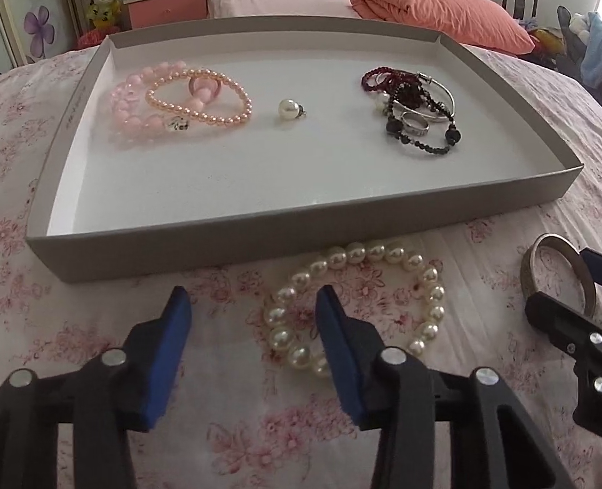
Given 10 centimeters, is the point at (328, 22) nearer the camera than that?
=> No.
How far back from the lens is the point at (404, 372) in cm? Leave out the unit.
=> 7.5
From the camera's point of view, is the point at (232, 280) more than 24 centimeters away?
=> No.
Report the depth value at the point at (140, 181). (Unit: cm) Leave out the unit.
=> 15.4
